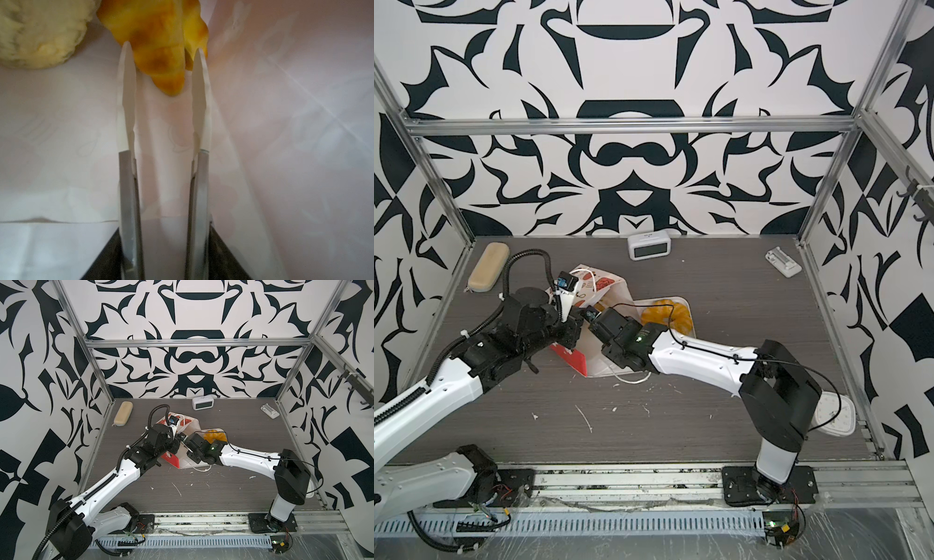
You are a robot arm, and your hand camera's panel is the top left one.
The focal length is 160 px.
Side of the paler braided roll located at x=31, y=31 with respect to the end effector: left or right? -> From what I can see, left.
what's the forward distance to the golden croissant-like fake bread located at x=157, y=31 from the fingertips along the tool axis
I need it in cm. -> 11 cm.
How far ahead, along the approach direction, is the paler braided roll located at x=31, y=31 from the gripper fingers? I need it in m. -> Looks like 0.09 m.
